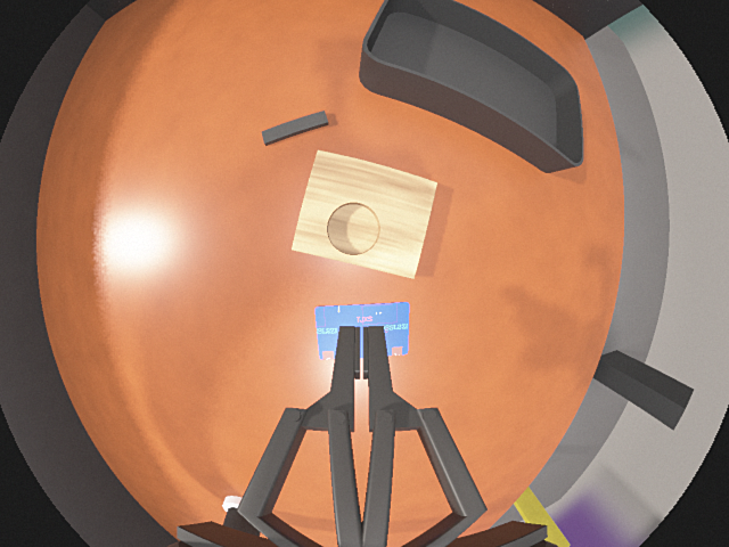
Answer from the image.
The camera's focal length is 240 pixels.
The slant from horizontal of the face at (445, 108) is 90 degrees.
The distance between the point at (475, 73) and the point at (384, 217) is 21.1 cm.
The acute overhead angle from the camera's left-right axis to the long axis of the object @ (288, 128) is 17 degrees.
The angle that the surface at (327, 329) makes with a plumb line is 90 degrees.
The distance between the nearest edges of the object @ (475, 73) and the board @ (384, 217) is 7.7 cm.
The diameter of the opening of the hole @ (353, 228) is 4.2 cm.
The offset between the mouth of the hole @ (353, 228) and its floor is 1.2 cm.
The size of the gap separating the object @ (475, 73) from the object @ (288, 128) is 4.9 cm.
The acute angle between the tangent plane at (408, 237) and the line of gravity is 90 degrees.
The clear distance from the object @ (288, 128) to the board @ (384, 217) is 2.8 cm.
